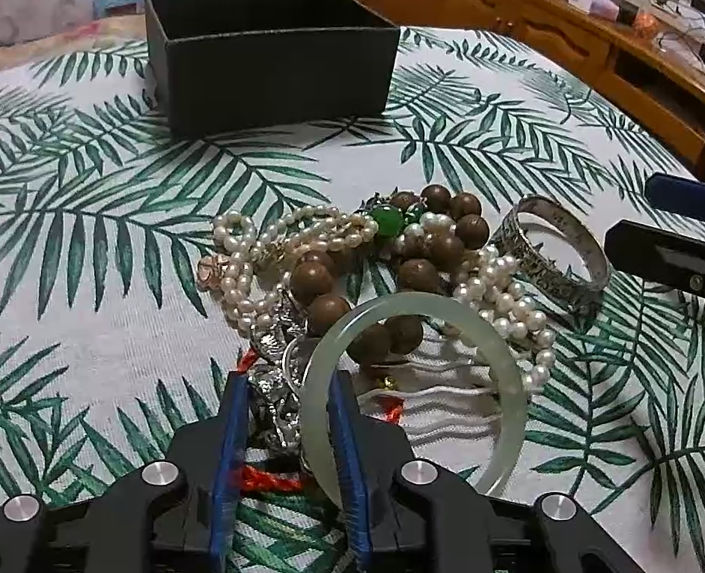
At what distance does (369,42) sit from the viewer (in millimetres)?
221

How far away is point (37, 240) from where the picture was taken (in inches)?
6.31

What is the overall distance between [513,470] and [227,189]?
6.43 inches

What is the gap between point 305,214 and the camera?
19.2 cm

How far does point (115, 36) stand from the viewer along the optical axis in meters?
1.011

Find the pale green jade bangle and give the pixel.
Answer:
(414, 383)

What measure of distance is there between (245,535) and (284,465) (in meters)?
0.024

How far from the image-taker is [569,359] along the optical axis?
0.169 metres

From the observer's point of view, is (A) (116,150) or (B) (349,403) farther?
(A) (116,150)

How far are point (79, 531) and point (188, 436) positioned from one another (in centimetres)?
3.2

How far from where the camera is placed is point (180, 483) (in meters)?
0.072

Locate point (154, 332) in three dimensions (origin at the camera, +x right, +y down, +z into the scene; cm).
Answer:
(-6.6, 1.6, 14.5)

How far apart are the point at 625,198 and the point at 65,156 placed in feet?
1.097

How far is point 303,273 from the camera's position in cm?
14.5

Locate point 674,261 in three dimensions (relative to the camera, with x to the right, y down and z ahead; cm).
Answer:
(11.0, -0.7, 12.8)

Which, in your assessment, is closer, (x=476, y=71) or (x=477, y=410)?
(x=477, y=410)

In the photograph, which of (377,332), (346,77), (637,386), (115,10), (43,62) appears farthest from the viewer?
(115,10)

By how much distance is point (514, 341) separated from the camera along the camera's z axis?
0.552ft

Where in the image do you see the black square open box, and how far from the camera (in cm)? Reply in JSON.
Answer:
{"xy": [269, 61], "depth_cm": 20.6}
